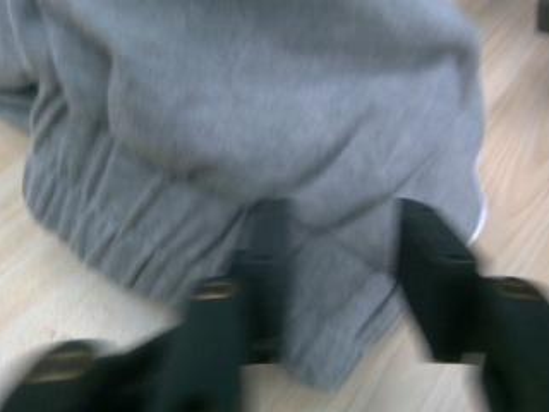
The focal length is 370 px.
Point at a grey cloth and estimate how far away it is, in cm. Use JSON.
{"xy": [199, 107], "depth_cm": 9.6}
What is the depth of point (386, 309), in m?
0.13
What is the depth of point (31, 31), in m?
0.10
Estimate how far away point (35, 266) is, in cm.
12.9
